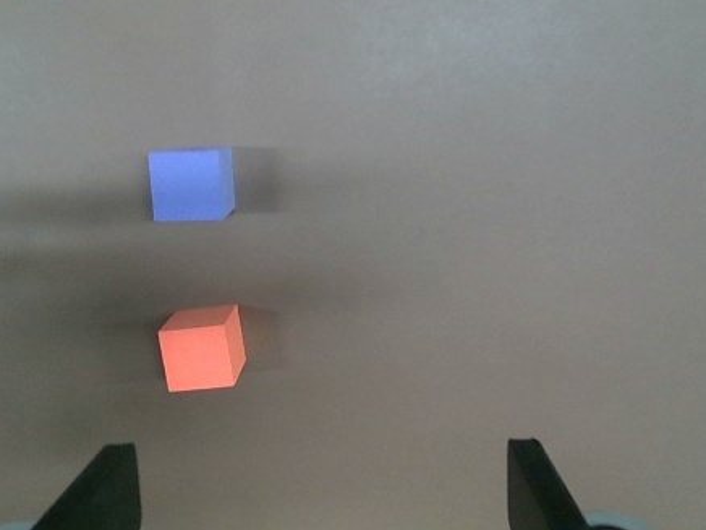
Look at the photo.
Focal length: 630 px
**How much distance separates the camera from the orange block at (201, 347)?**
~57.9 centimeters

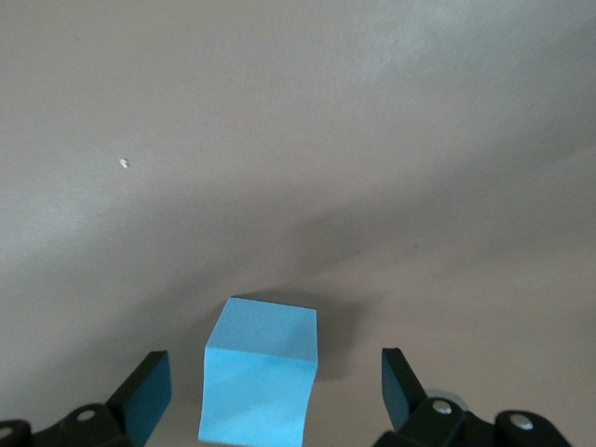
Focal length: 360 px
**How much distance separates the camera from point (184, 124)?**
~21.2 centimeters

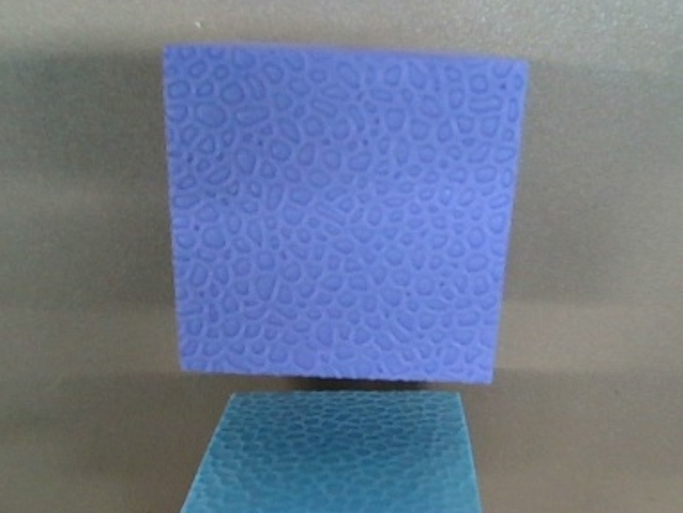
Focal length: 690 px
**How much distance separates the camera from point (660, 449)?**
~19.7 centimeters

